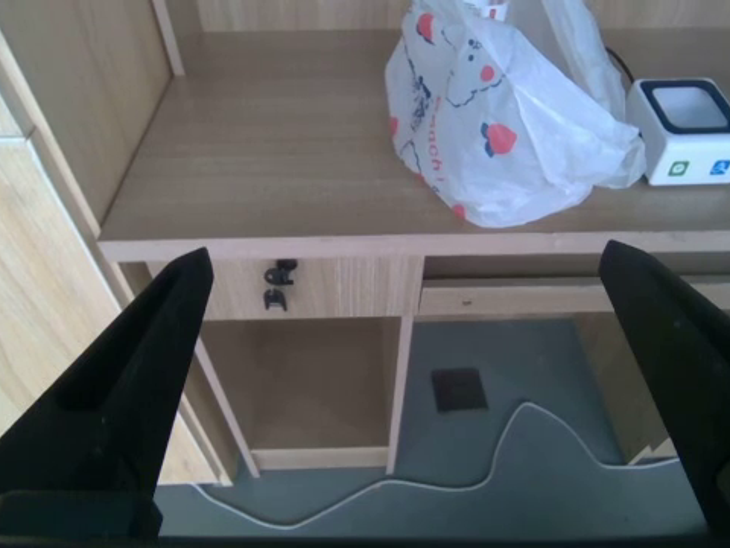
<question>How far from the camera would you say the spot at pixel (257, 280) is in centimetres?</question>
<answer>about 50.8 centimetres</answer>
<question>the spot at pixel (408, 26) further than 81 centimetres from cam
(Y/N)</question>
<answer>N</answer>
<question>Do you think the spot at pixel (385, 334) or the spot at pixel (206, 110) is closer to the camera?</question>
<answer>the spot at pixel (206, 110)</answer>
